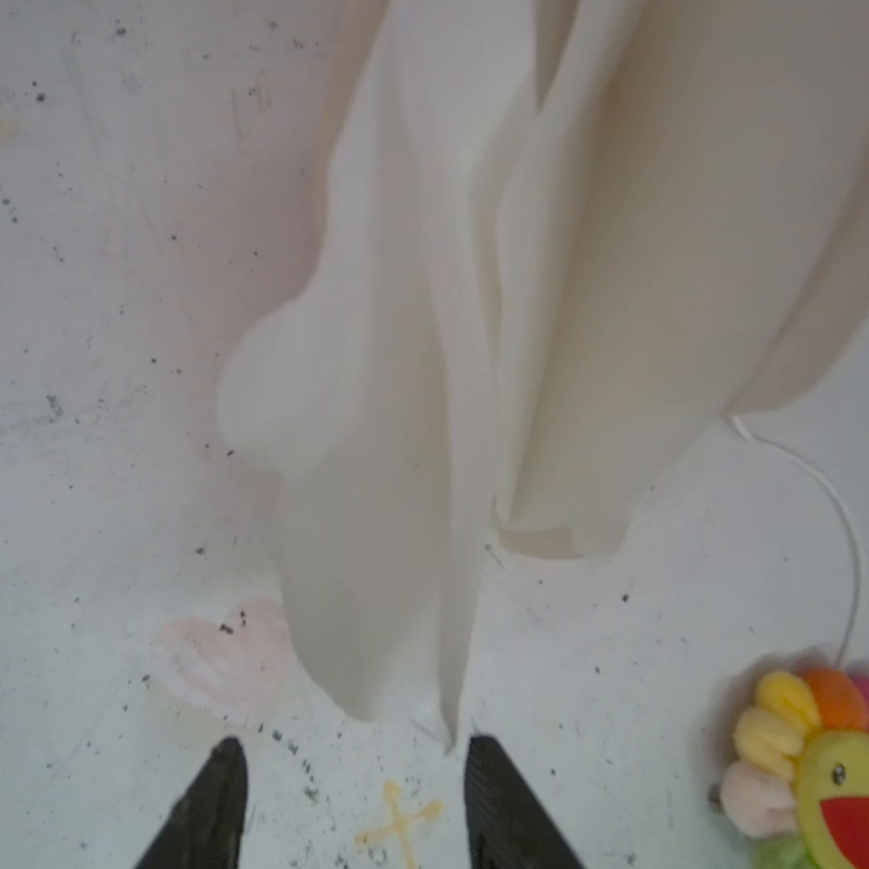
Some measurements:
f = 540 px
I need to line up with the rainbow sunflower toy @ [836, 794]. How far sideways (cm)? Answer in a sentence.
The left/right gap between the gripper fingers and the rainbow sunflower toy @ [836, 794] measures 13.5 centimeters right.
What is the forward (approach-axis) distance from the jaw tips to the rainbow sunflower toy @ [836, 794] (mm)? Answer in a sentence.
Looking down the gripper's axis, the fingertips are behind the rainbow sunflower toy @ [836, 794] by 31 millimeters.
